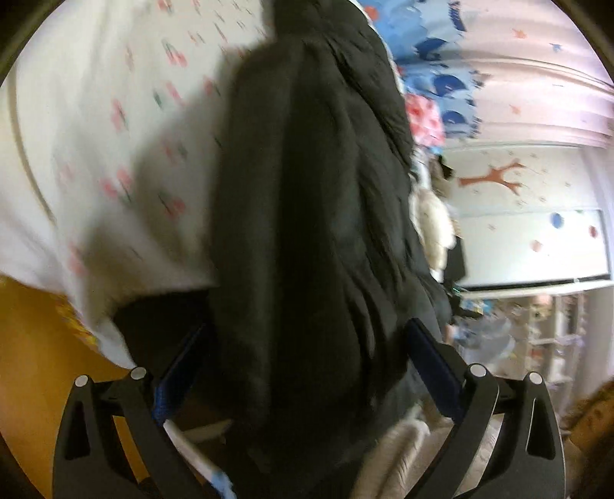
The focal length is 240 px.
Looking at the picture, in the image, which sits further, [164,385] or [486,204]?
[486,204]

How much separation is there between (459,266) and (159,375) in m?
1.857

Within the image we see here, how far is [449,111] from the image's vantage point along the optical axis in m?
1.150

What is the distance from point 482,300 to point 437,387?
195.4cm

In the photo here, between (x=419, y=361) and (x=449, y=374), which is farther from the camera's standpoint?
(x=419, y=361)

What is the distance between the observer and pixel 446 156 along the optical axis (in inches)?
66.77

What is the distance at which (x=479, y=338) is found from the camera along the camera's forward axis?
95.8 centimetres

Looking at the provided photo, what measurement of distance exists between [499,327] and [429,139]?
1110 millimetres

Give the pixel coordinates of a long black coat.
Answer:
[315,200]

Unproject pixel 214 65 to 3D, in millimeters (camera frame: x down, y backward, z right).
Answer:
(-118, -102, -58)

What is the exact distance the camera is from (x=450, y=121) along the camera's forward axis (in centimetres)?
124.5

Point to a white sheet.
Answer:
(114, 114)

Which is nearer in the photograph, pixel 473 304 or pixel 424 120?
pixel 424 120

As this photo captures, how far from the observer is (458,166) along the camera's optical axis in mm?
1629

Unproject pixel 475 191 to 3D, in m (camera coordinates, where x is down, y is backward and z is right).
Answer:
(-0.538, -1.540, 1.389)

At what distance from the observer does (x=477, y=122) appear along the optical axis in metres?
1.157

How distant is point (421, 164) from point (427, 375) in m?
1.282

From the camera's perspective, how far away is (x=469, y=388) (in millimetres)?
61

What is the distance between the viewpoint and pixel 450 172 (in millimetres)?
1667
